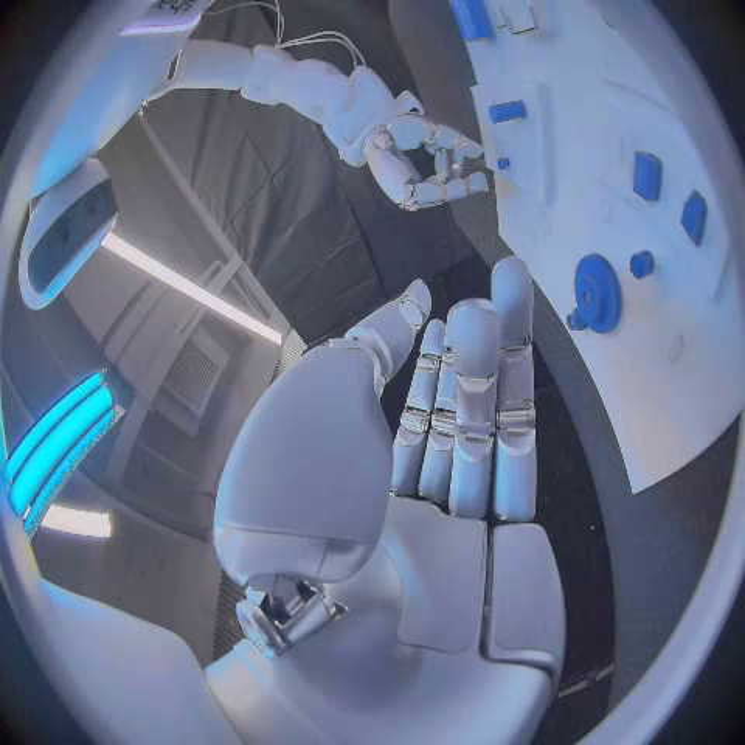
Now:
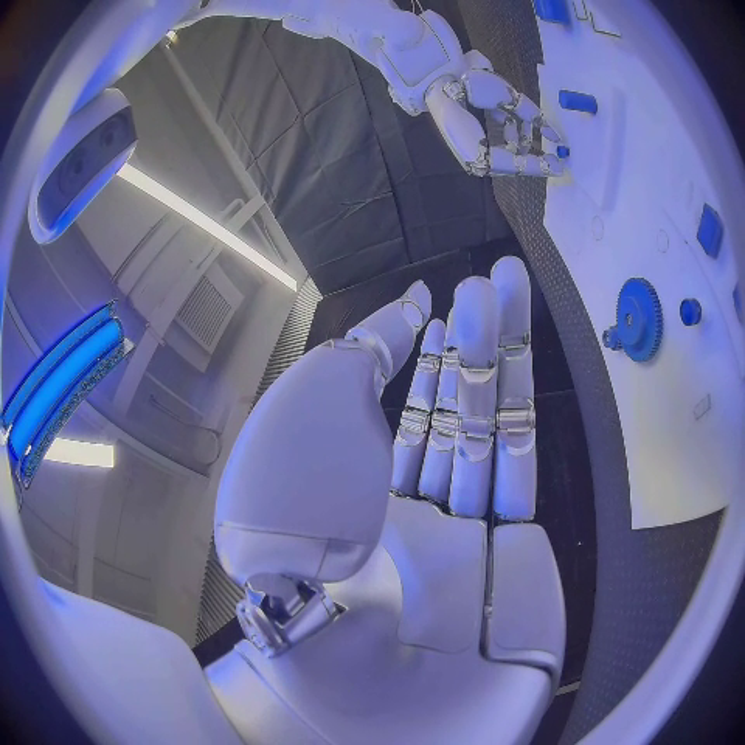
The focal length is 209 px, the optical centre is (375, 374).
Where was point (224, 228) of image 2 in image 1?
[205, 291]
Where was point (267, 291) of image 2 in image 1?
[252, 348]
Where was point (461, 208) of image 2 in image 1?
[428, 238]
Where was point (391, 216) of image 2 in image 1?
[364, 258]
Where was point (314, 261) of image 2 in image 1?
[295, 312]
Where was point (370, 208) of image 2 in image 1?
[343, 255]
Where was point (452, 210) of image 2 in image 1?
[420, 242]
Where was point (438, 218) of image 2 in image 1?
[408, 252]
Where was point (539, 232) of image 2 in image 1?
[497, 243]
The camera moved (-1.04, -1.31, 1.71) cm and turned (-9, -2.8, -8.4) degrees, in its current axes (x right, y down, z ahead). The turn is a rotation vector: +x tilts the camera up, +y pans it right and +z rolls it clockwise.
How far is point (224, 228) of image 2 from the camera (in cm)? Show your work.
In image 1: (205, 291)
Lens distortion: too large to triangulate
Estimated depth ≈ 104.5 cm
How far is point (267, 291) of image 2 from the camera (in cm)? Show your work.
In image 1: (252, 348)
Lens distortion: too large to triangulate
Estimated depth ≈ 196.7 cm
